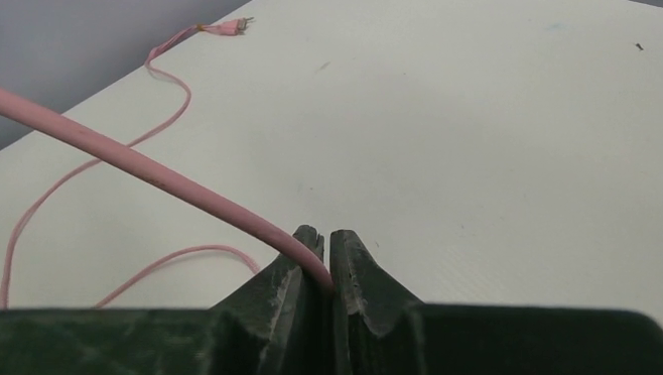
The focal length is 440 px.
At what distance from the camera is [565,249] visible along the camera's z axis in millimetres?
303

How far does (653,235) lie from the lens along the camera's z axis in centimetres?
29.3

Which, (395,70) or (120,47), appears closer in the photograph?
(395,70)

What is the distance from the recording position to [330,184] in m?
0.400

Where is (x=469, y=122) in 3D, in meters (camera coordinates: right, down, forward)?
(0.129, -0.061, 0.406)

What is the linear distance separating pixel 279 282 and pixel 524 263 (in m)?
0.258

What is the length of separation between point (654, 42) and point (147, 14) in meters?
0.662

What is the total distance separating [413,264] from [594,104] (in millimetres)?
223

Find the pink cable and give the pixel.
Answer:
(111, 151)

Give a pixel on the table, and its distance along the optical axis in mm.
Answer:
(514, 96), 413 mm

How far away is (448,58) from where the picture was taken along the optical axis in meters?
0.475

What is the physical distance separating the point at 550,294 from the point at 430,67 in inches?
11.02

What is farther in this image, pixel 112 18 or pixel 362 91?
pixel 112 18

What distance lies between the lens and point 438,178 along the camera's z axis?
1.222ft

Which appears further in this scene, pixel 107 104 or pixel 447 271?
pixel 107 104

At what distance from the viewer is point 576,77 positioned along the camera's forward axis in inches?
16.08

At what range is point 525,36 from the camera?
1.533 feet

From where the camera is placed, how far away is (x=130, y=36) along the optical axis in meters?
0.670

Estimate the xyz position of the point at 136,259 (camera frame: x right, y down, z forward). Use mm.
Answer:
(-181, 67, 402)
